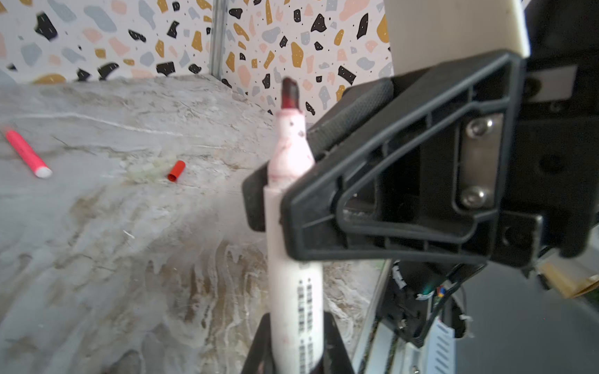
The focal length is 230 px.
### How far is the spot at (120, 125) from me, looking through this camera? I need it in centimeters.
around 45.3 centimeters

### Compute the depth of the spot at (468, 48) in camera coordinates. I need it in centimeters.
around 9.3 centimeters

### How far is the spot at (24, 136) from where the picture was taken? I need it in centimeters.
around 36.4 centimeters

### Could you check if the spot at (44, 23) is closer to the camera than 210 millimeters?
no

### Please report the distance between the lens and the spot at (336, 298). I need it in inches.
around 13.1 inches

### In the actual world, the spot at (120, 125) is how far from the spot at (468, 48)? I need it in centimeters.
around 54.5 centimeters

